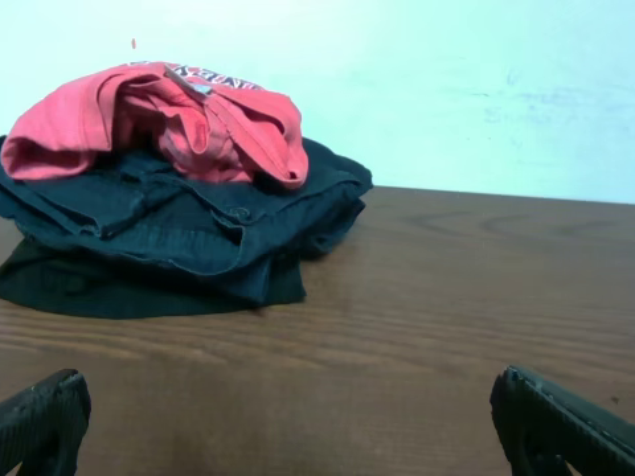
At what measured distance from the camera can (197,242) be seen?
0.999 feet

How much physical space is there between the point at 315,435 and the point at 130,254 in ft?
0.573

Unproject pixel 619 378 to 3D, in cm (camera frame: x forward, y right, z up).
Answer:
(35.1, 23.9, -11.2)

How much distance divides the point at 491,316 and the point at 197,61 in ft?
1.464

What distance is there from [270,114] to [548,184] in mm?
495

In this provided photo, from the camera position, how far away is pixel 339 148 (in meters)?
0.605

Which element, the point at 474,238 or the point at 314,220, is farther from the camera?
the point at 474,238

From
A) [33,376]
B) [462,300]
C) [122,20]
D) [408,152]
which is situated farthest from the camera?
[408,152]

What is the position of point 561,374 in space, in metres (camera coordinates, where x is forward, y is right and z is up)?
(0.347, 0.192, -0.108)

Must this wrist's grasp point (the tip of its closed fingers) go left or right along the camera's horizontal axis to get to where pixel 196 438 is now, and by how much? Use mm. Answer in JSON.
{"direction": "left", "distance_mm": 69}

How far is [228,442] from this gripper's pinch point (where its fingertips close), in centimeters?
19.8

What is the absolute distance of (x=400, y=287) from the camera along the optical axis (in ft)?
1.391

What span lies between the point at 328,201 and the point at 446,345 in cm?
15.6

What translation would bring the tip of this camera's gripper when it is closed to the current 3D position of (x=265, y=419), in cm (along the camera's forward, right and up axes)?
(18.5, -2.8, -8.6)

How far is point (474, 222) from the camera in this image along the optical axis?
1.847 ft

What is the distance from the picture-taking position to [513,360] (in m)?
0.355

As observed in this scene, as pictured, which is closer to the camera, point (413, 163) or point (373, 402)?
point (373, 402)

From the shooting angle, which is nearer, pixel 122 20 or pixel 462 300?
pixel 462 300

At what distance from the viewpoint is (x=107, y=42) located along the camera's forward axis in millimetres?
514

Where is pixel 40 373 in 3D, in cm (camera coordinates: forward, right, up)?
(28.7, -19.4, -9.5)

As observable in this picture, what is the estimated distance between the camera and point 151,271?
352mm

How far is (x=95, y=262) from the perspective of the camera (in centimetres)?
34.1

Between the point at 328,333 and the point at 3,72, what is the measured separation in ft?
1.741

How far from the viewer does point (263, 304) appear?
37.2cm

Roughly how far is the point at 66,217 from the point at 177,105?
4.49 inches

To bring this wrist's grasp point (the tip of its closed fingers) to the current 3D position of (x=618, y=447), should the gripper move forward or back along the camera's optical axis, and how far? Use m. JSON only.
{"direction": "back", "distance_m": 0.031}

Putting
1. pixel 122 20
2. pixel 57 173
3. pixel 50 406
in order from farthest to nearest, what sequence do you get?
pixel 122 20
pixel 57 173
pixel 50 406
